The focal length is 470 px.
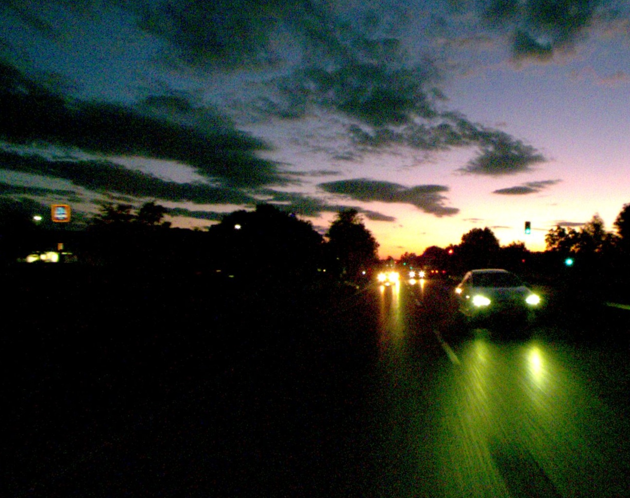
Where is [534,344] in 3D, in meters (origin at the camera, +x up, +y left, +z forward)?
(-1.96, -4.54, 8.85)

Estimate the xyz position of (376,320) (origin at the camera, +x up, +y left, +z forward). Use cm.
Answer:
(-228, -209, 1471)

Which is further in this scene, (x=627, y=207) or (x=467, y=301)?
(x=627, y=207)

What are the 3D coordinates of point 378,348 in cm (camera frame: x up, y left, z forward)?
(-207, -141, 957)

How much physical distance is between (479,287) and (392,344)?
5.20 m

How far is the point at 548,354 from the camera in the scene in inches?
307

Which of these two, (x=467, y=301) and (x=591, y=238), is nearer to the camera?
(x=467, y=301)

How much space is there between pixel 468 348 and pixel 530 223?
42453 mm

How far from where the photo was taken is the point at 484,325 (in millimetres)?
12233

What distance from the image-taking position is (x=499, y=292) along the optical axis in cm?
1306

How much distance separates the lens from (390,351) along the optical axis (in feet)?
30.2

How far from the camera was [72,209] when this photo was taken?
75584mm

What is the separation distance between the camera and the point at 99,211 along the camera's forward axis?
273 feet

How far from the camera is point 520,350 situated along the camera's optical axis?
27.4 ft

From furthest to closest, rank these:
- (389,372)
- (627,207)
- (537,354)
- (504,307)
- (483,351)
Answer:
(627,207) → (504,307) → (483,351) → (537,354) → (389,372)

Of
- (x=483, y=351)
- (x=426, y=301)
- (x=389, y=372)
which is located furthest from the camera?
(x=426, y=301)

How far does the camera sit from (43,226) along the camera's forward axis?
88021 millimetres

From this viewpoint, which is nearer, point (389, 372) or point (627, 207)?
point (389, 372)

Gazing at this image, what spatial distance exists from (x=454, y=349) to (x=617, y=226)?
145 feet

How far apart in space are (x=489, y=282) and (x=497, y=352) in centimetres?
709

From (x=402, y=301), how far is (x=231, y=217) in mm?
64441

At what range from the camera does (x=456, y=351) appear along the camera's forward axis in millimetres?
8646

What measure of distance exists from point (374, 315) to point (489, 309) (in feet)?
14.8
